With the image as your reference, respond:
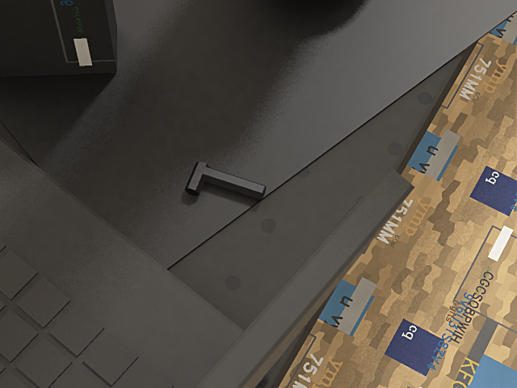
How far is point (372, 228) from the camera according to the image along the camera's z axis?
26.9cm

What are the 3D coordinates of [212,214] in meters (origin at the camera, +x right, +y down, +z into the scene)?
(-0.021, 0.009, 0.503)

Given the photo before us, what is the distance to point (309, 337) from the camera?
4.068ft

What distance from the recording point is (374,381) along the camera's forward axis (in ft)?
4.000

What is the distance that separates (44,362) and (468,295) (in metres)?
0.867

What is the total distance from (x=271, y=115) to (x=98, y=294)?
0.119 m

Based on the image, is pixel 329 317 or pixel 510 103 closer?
pixel 329 317

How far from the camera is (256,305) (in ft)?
1.595

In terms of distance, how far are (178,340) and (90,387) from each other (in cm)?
4.0

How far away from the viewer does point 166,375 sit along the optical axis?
460mm

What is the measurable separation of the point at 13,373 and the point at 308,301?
232 millimetres

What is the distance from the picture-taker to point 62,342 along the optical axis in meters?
0.464

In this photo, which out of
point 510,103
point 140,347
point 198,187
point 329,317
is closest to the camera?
point 140,347

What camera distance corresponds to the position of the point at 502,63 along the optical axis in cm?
140.0

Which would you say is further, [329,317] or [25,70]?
[329,317]

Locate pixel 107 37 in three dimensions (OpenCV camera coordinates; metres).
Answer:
(-0.067, -0.070, 0.507)

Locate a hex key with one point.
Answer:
[221, 180]

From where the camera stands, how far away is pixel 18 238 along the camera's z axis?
0.485m
